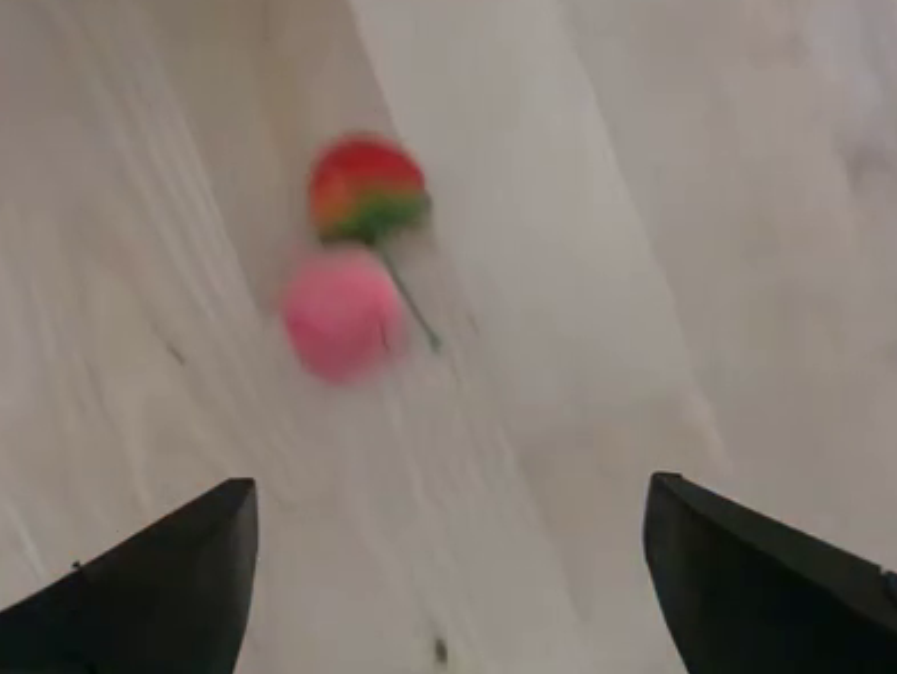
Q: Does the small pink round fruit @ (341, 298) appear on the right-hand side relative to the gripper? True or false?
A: false
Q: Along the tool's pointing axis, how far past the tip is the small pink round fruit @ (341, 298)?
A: 6.0 cm
